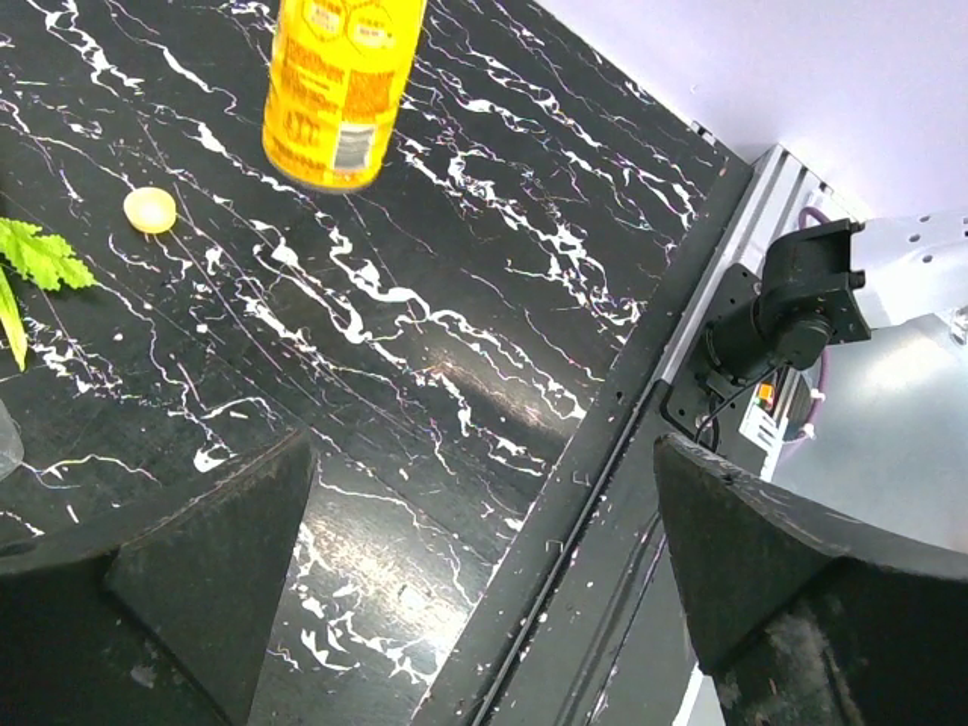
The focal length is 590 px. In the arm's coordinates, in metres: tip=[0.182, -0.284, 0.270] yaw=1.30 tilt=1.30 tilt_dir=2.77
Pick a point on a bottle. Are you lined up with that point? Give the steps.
Bottle: pixel (344, 53)
Where the gripper would land, going straight down: (343, 554)
Offset right in the picture ≈ -0.046 m
Offset up in the picture ≈ 0.207 m
Picture right, in the arm's axes = (cos(yaw), sin(yaw)) = (cos(1.30), sin(1.30)) = (0.267, 0.964)
Picture up, in the arm's axes = (-sin(yaw), cos(yaw)) = (-0.964, 0.267)
Move = offset right * picture right + offset up * picture up = -0.046 * (0.267, 0.964) + 0.207 * (-0.964, 0.267) = (-0.212, 0.011) m
Goal = tip + move = (0.182, -0.284) + (-0.212, 0.011) = (-0.030, -0.273) m
Length of the move = sqrt((-0.212)^2 + 0.011^2) = 0.212 m
Lined up (within 0.02 m)? 0.212 >= 0.02, so no
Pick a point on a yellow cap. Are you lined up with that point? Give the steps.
Yellow cap: pixel (148, 207)
Where the gripper would land, going straight down: (343, 554)
Offset right in the picture ≈ -0.154 m
Offset up in the picture ≈ 0.216 m
Picture right, in the arm's axes = (cos(yaw), sin(yaw)) = (cos(1.30), sin(1.30)) = (0.267, 0.964)
Picture up, in the arm's axes = (-sin(yaw), cos(yaw)) = (-0.964, 0.267)
Move = offset right * picture right + offset up * picture up = -0.154 * (0.267, 0.964) + 0.216 * (-0.964, 0.267) = (-0.249, -0.091) m
Goal = tip + move = (0.182, -0.284) + (-0.249, -0.091) = (-0.067, -0.375) m
Length of the move = sqrt((-0.249)^2 + (-0.091)^2) = 0.265 m
Lined up (within 0.02 m)? 0.265 >= 0.02, so no
